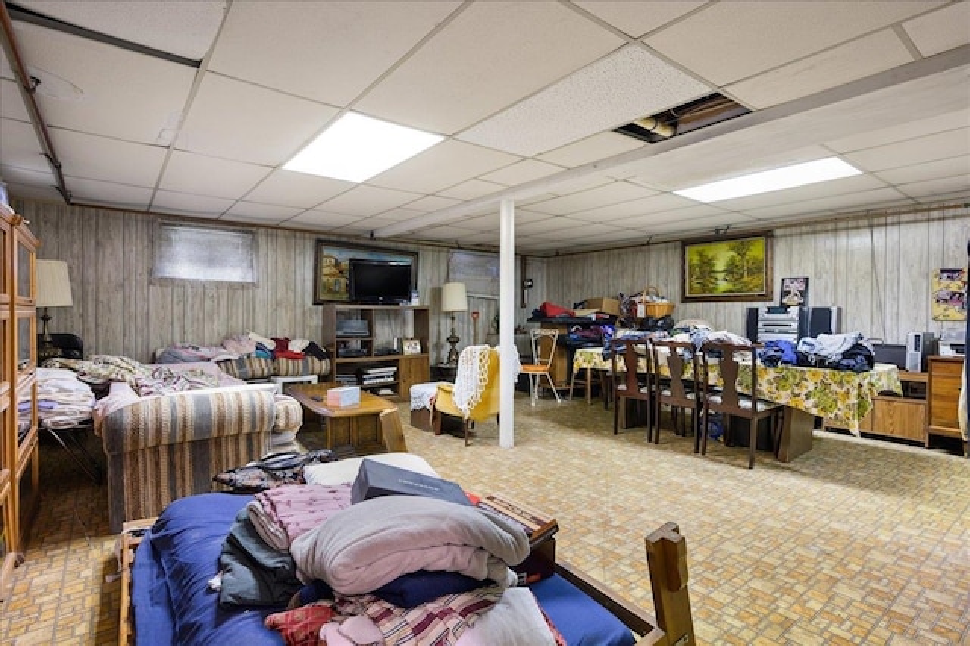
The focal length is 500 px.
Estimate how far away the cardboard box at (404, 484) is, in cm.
140.8
